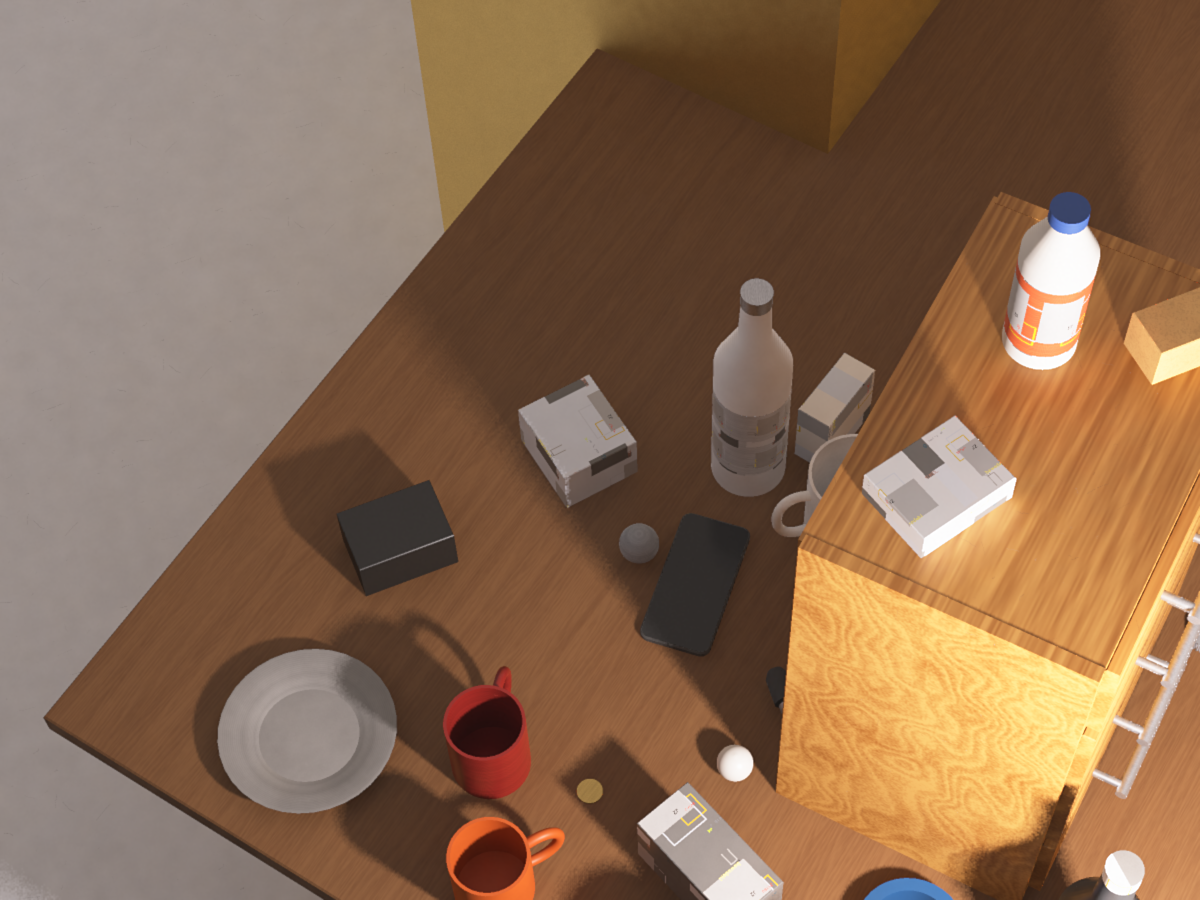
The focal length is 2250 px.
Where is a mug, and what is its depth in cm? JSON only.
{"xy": [488, 739], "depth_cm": 214.1}
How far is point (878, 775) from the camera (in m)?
1.963
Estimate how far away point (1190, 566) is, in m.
2.221
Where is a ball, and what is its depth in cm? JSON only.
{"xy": [639, 543], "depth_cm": 221.1}
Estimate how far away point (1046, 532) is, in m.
1.711
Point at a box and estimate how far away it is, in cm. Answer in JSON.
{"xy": [578, 440], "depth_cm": 225.1}
